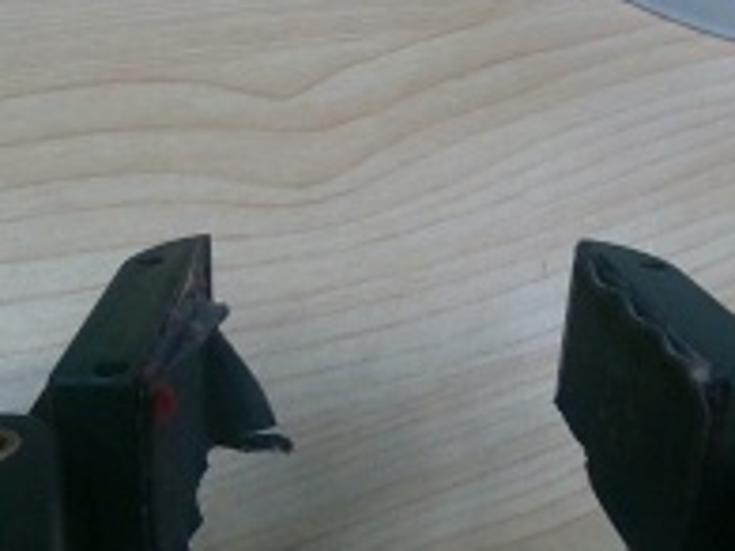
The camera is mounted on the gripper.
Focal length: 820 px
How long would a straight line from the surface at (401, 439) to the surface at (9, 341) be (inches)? 2.7 inches
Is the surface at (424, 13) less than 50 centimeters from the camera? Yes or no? Yes
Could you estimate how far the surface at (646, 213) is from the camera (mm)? 179 millimeters
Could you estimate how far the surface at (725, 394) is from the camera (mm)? 74 millimeters
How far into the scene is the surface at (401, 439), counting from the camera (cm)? 14.0 centimeters
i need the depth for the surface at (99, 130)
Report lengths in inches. 6.5 inches
